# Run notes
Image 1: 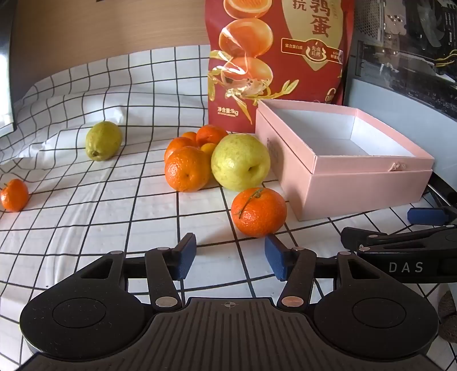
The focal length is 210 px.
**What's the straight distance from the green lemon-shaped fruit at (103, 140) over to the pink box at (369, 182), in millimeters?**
335 mm

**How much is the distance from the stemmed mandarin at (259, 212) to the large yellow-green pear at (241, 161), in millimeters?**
56 mm

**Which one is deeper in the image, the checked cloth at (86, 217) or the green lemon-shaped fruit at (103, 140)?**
the green lemon-shaped fruit

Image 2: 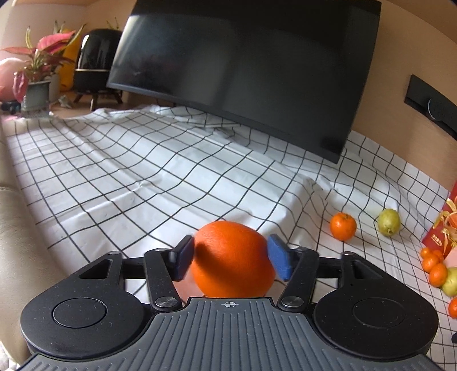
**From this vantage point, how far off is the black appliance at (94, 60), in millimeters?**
536 mm

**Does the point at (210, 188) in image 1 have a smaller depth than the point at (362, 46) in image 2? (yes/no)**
yes

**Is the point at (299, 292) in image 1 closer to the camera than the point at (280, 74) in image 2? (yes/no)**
yes

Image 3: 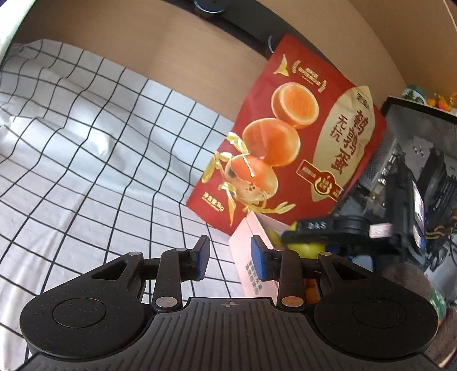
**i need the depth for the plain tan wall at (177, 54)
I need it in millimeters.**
302 mm

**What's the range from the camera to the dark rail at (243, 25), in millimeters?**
289 mm

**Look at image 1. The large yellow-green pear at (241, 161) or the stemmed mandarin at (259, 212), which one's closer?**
the stemmed mandarin

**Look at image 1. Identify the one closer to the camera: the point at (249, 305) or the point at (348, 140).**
the point at (249, 305)

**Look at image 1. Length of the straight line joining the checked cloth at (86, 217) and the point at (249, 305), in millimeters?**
205 mm

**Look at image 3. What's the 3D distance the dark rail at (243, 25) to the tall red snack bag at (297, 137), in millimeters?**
217 mm

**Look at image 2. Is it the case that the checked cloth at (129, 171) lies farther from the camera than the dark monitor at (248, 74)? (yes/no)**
no

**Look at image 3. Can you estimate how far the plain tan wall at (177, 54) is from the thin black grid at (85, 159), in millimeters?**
224 mm

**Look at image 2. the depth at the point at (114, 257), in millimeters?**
81 mm

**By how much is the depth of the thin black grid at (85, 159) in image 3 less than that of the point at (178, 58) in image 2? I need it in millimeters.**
216 mm

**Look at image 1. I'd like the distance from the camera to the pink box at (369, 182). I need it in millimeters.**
173 mm

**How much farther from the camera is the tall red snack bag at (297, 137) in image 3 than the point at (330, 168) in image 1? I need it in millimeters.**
148 mm

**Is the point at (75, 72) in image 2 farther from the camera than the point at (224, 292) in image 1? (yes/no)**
yes

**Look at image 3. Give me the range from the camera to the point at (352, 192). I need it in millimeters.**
443 mm

